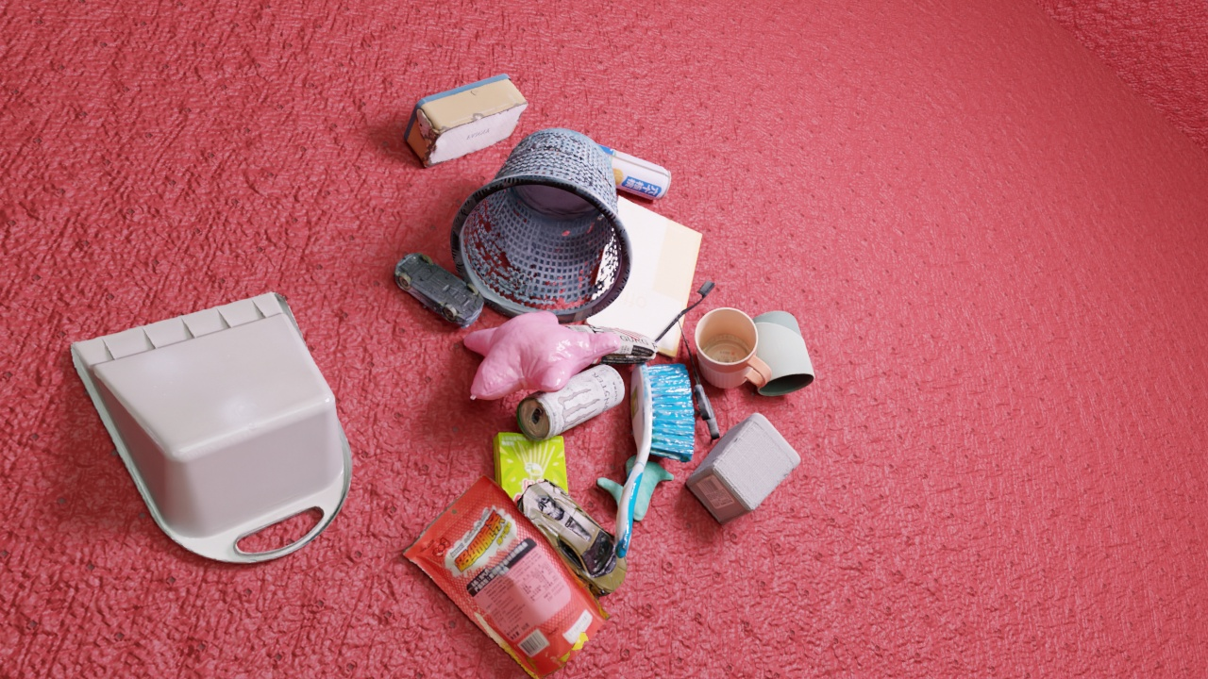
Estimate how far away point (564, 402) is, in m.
1.041
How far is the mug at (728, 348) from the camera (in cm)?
119.1
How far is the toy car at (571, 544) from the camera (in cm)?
98.3
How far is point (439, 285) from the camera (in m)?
1.070
